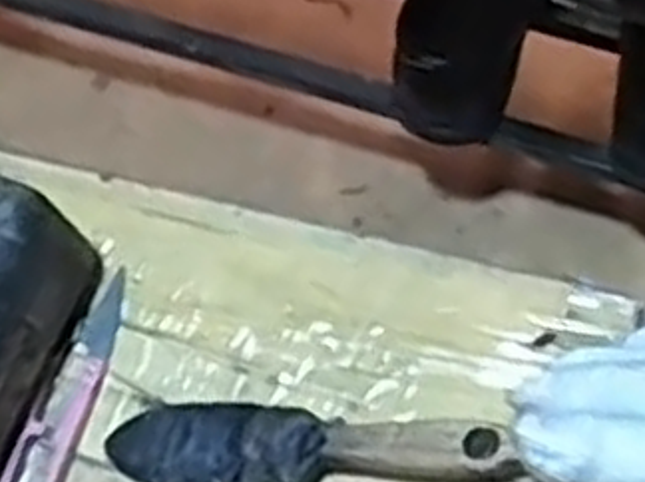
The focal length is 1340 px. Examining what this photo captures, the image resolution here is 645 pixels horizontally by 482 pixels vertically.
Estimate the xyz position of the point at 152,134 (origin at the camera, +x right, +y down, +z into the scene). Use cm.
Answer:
(-13.7, -8.7, 111.8)

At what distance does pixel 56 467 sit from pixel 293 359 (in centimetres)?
8.9

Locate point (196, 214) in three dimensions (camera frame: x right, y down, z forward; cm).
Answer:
(-4.6, -1.0, 50.7)

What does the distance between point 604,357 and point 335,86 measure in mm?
548

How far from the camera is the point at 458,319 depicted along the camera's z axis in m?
0.472

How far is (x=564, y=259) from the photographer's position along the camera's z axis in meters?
1.016

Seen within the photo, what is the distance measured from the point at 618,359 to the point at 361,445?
0.293ft

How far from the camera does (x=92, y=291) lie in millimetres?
505

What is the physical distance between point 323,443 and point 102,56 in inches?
29.65

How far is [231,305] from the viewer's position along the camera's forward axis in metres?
0.493

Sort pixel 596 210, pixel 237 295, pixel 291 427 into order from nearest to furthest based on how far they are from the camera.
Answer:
pixel 291 427, pixel 237 295, pixel 596 210

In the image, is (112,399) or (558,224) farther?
(558,224)

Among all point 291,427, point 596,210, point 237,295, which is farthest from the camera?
point 596,210

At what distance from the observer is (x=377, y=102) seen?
94.0 cm

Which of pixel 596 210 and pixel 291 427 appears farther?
pixel 596 210

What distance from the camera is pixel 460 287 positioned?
477 mm

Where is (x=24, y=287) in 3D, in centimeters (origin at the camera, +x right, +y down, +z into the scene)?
(-9.8, 1.5, 46.1)

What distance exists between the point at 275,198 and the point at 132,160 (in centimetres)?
12.2

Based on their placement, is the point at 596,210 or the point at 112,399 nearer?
the point at 112,399

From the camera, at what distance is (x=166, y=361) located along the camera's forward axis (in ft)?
1.607

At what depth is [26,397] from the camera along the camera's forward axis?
479 mm

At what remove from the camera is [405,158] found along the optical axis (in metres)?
1.064

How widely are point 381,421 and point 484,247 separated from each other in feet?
1.883
